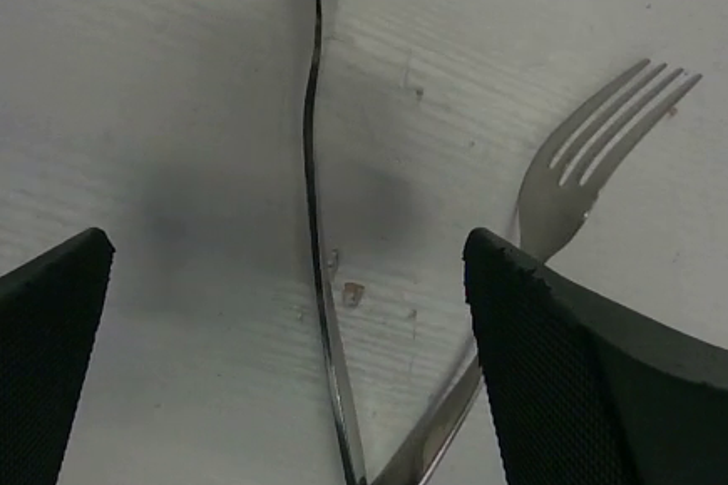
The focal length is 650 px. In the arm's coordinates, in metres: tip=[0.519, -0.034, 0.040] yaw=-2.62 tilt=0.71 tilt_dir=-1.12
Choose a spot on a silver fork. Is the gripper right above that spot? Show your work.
Silver fork: pixel (584, 149)
Going straight down, the gripper lands at: (277, 248)
Offset right in the image ≈ 0.080 m
Offset up in the image ≈ 0.027 m
Image right, in the arm's axes = (cos(yaw), sin(yaw)) = (cos(-2.62), sin(-2.62)) = (-0.867, -0.498)
Image up, in the arm's axes = (-sin(yaw), cos(yaw)) = (0.498, -0.867)
Move = offset right × image right + offset up × image up = 0.080 × (-0.867, -0.498) + 0.027 × (0.498, -0.867) = (-0.056, -0.063) m
New position = tip + move = (0.519, -0.034) + (-0.056, -0.063) = (0.463, -0.097) m
Distance to move = √((-0.056)² + (-0.063)²) = 0.084 m
Lined up (within 0.02 m)? 0.084 ≥ 0.02, so no
